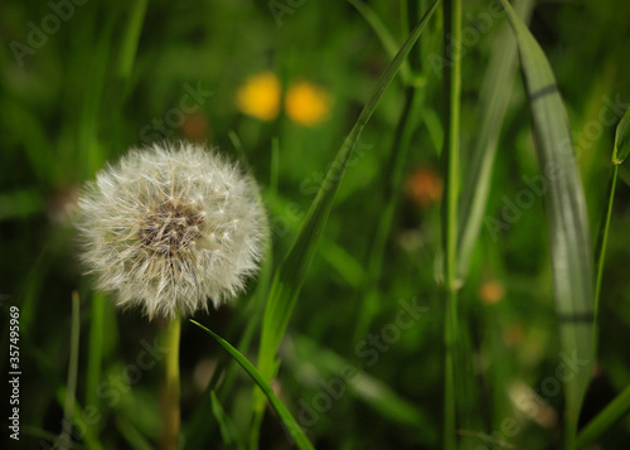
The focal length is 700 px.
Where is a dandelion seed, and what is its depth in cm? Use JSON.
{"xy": [170, 230], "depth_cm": 16.4}
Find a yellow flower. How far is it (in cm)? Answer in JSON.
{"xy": [260, 96], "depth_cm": 30.3}
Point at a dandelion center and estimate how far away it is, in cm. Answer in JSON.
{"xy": [171, 227], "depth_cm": 16.4}
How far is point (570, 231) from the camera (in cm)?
15.4
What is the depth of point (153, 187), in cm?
17.3
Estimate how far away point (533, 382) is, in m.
0.234
